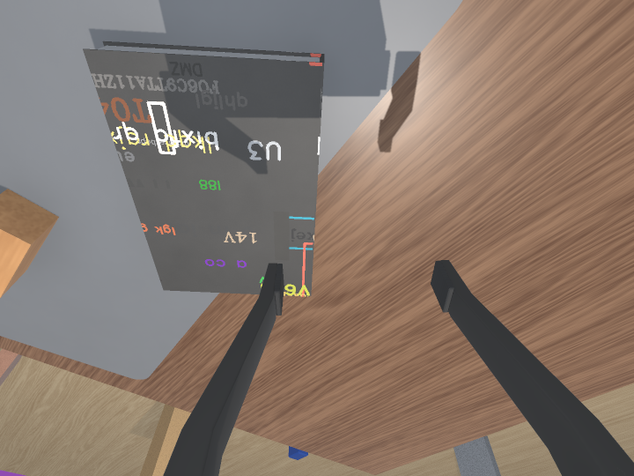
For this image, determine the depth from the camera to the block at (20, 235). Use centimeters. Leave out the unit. 25.5
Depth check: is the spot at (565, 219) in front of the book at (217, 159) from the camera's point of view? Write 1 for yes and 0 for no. 0
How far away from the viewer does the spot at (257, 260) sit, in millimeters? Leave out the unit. 280
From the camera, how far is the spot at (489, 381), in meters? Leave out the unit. 0.435
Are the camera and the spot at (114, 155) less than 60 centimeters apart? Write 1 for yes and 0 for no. 1
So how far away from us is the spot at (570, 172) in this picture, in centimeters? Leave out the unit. 25.3
